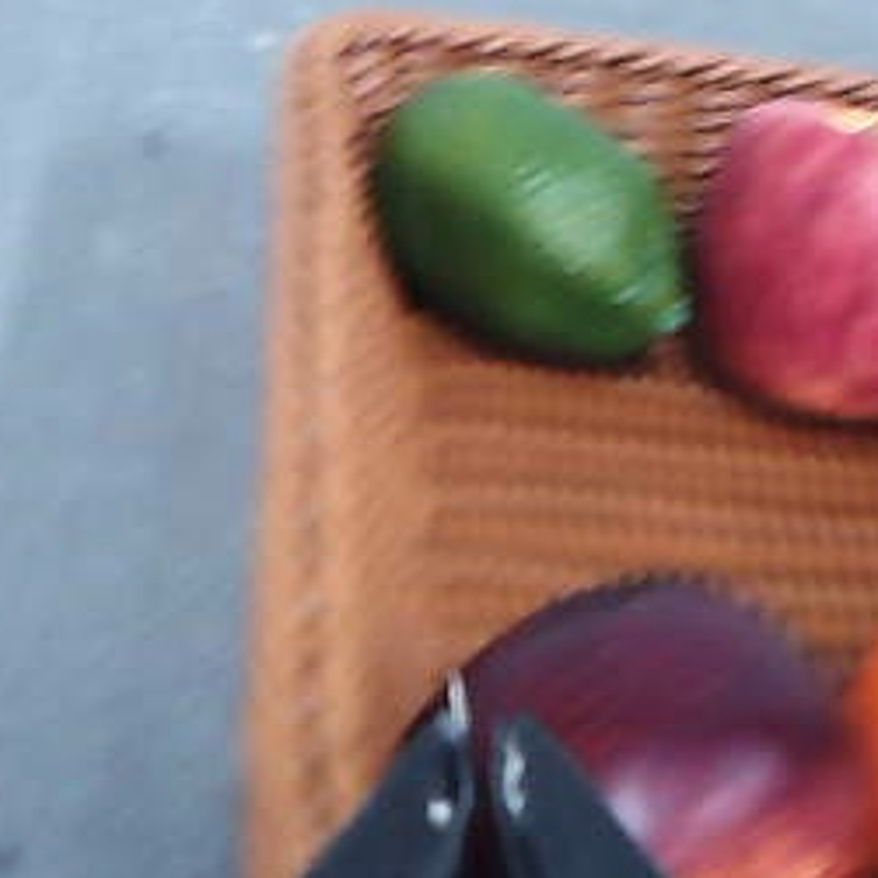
depth order the dark purple fruit at 680,757 vs the green fruit at 533,215 - farther = green fruit
nearer to lens (the red-yellow apple / the wicker basket) = wicker basket
the green fruit at 533,215 width, estimated (centimetres) = 5.6
the green fruit at 533,215 longest dimension (centimetres) = 8.5
